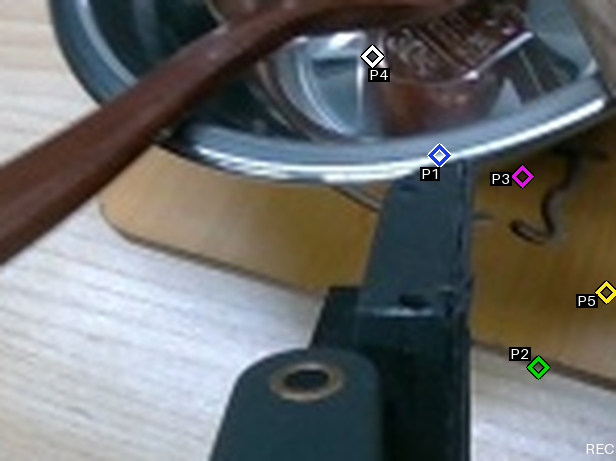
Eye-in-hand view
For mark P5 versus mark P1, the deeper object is mark P5.
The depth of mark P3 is 0.17 m.
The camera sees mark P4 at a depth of 0.19 m.
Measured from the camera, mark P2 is 0.16 m away.
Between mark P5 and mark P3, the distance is 0.03 m.
